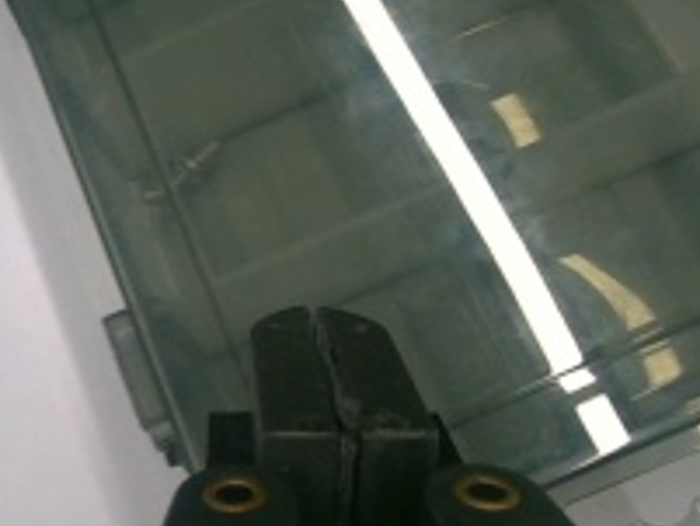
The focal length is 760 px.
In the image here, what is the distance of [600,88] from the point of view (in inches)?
7.37

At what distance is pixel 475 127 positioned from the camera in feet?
0.60

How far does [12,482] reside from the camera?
15.8cm

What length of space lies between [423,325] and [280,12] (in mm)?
71

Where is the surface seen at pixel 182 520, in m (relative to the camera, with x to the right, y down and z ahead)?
(-0.015, 0.023, 0.065)

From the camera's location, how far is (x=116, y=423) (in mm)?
162

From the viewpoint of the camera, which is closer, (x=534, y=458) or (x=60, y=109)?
(x=534, y=458)

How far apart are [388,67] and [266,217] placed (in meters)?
0.05

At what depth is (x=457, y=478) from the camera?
0.07 meters

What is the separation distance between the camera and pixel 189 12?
0.634 ft

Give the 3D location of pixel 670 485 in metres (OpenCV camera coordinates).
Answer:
(0.049, 0.035, 0.122)

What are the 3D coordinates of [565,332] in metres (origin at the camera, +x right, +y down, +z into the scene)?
(0.045, 0.015, 0.168)

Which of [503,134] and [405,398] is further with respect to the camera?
[503,134]

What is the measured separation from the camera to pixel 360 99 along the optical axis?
185 mm

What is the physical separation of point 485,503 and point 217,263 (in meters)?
0.11

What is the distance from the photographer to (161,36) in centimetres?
19.1

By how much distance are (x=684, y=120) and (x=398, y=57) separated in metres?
0.06

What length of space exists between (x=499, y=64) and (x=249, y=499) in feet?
0.47

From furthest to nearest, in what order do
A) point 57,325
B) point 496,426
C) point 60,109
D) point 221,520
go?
1. point 57,325
2. point 60,109
3. point 496,426
4. point 221,520

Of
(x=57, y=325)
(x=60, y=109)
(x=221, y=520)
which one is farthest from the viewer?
(x=57, y=325)

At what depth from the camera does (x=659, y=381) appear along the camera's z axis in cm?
12.6

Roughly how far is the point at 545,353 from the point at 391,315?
3.3 centimetres

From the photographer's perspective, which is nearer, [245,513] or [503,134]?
[245,513]
